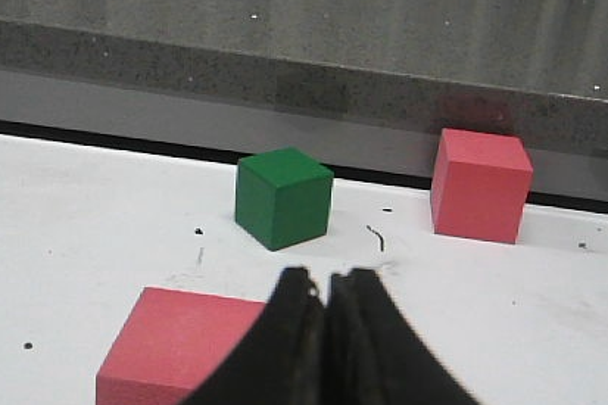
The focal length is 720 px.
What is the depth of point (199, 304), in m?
0.324
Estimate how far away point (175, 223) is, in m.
0.499
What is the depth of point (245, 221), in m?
0.496
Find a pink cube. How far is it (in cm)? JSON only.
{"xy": [167, 357], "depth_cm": 28.9}
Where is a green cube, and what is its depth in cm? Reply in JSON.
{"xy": [284, 199], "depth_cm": 46.8}
